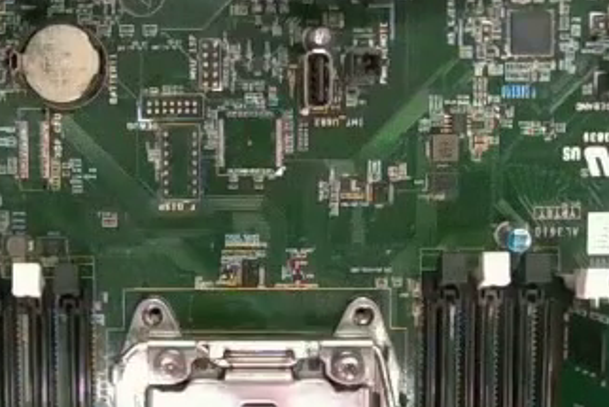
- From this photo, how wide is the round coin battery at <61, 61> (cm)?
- Just about 2.2 centimeters.
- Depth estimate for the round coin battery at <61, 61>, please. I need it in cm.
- The round coin battery at <61, 61> sits about 19.2 centimeters away.
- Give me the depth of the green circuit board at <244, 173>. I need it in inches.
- It's about 7.8 inches away.
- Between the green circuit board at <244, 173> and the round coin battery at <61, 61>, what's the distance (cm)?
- I get 5.5 centimeters.
